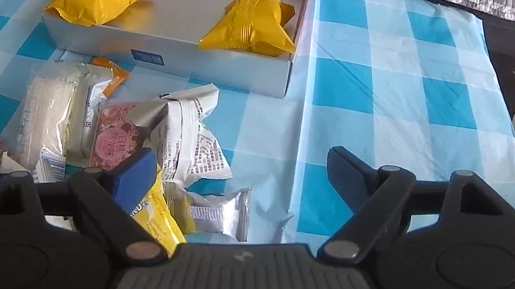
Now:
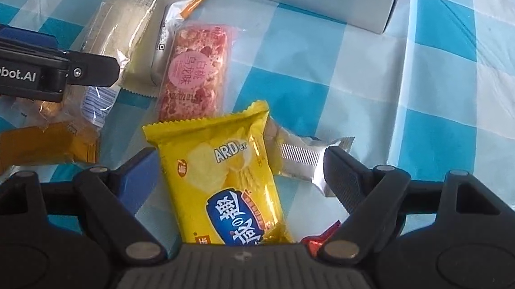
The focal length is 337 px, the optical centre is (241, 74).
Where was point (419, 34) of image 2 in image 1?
[316, 95]
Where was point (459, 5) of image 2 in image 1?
[356, 64]
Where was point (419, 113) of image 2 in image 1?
[318, 166]
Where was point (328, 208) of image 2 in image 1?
hidden
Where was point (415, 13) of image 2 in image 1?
[313, 77]
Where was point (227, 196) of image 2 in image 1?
hidden
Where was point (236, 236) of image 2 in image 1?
hidden
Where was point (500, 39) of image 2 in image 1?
[397, 90]
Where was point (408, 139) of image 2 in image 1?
[308, 189]
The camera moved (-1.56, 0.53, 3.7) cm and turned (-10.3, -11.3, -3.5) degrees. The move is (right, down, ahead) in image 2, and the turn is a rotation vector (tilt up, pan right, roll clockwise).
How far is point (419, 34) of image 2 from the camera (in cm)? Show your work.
In image 1: (316, 95)
Lens distortion: too large to triangulate
Depth ~ 23.1 cm
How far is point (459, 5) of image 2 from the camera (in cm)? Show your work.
In image 1: (356, 64)
Lens distortion: too large to triangulate
Depth ~ 24.1 cm
